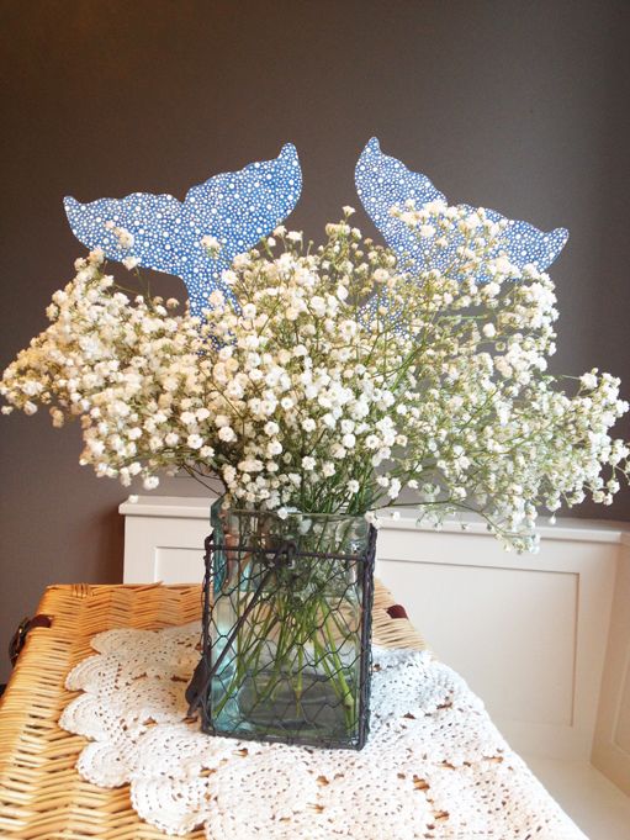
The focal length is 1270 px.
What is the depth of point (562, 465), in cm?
80.5
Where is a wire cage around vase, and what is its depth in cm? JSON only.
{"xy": [287, 628], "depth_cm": 80.2}
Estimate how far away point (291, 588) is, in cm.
79.6
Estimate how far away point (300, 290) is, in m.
0.764
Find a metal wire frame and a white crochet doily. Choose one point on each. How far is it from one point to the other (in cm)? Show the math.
Metal wire frame: pixel (270, 568), depth: about 78.8 cm
White crochet doily: pixel (297, 783), depth: about 76.3 cm
Offset in the image plane: about 12.8 cm
Depth offset = 78.8 - 76.3 = 2.5 cm
Distance = sqrt(offset in the image plane^2 + depth offset^2) = sqrt(12.8^2 + 2.5^2) = 13.0 cm
